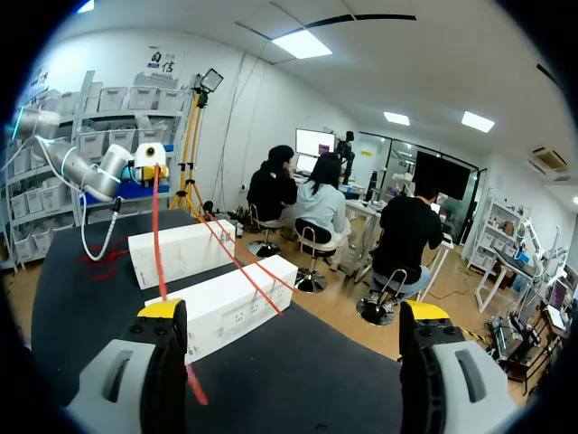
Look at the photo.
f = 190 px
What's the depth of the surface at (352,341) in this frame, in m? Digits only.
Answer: 0.325
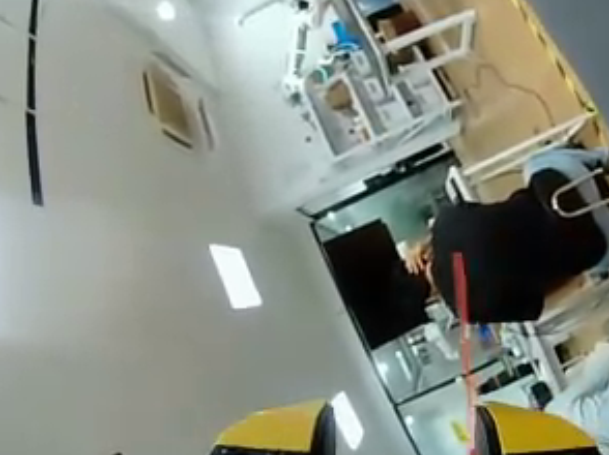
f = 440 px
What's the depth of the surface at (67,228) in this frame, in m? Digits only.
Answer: 2.136
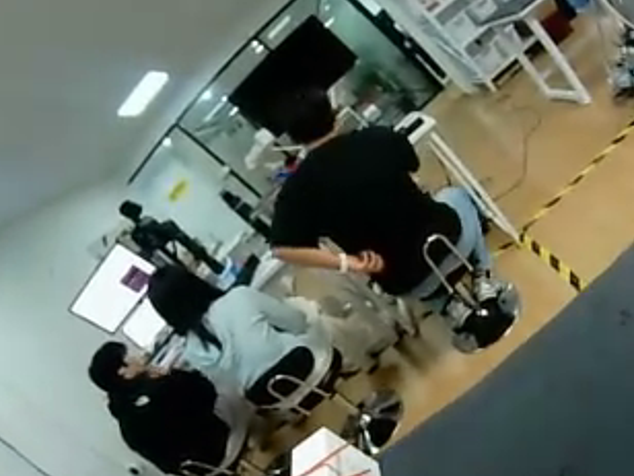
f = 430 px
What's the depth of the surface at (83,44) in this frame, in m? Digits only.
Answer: 2.521
